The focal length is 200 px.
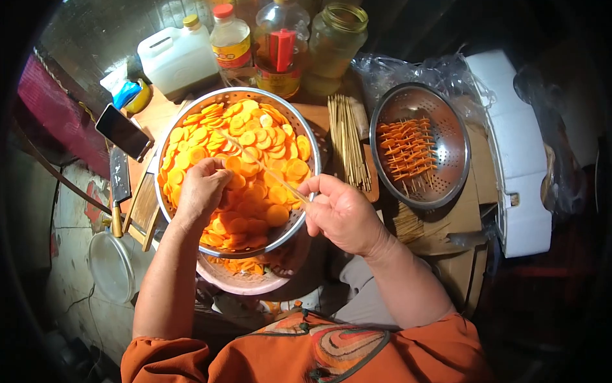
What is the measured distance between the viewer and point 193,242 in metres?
0.239

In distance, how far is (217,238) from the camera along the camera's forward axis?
356 mm

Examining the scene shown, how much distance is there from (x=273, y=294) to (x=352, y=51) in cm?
79.1

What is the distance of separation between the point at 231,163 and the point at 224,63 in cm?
20.7

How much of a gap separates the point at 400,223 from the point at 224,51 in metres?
0.729

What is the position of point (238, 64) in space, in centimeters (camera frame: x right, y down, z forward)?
(-13.8, -25.3, 32.5)

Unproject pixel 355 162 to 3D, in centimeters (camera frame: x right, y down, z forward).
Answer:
(11.9, -7.0, 47.1)

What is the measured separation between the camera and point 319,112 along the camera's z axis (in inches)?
19.29

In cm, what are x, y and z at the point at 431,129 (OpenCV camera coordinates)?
(43.5, -20.9, 56.9)

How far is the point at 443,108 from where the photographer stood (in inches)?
19.46

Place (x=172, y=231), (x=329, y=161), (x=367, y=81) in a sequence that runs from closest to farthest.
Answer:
(x=172, y=231), (x=329, y=161), (x=367, y=81)

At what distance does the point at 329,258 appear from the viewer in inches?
27.58

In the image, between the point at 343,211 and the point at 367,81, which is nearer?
the point at 343,211

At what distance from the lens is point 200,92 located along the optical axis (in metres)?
0.427

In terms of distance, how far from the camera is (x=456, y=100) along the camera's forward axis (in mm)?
436

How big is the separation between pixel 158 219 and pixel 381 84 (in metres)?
0.727

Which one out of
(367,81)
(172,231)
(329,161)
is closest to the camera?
(172,231)

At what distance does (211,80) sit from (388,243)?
0.521 meters

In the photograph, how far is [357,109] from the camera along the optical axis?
0.473m

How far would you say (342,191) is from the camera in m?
0.231

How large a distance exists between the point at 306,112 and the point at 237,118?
187 millimetres

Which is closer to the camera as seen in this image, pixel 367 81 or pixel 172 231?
pixel 172 231

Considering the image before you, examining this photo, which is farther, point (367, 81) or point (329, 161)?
point (367, 81)
